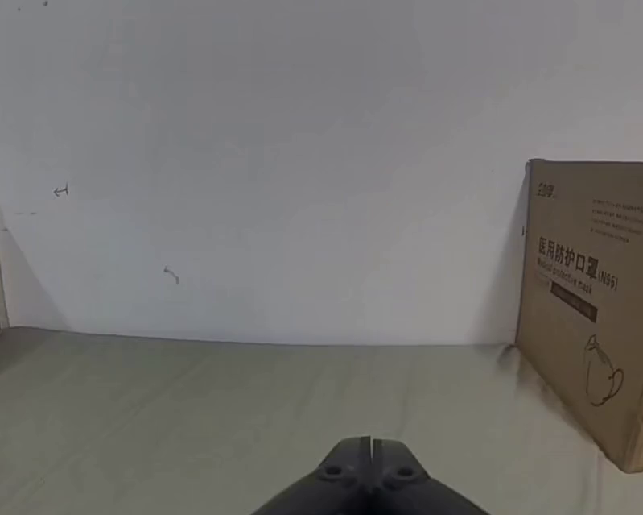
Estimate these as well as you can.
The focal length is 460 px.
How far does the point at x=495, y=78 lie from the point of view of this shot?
40.8 inches
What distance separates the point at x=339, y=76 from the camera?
41.7 inches
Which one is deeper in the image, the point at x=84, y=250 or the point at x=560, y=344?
the point at x=84, y=250
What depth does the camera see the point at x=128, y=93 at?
42.8 inches
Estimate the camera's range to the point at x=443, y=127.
42.1 inches
